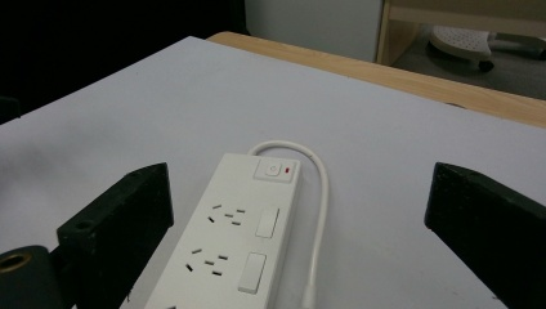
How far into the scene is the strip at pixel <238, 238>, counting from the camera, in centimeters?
Roughly 22.7 cm.
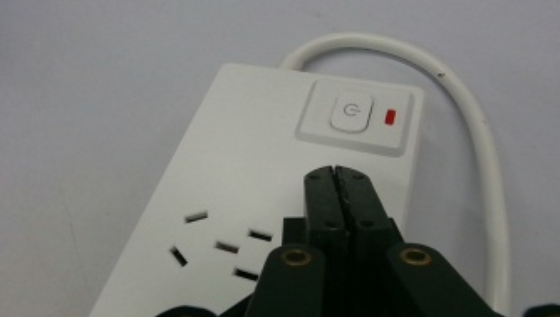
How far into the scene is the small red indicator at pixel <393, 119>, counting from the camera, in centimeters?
Roughly 12.5 cm.
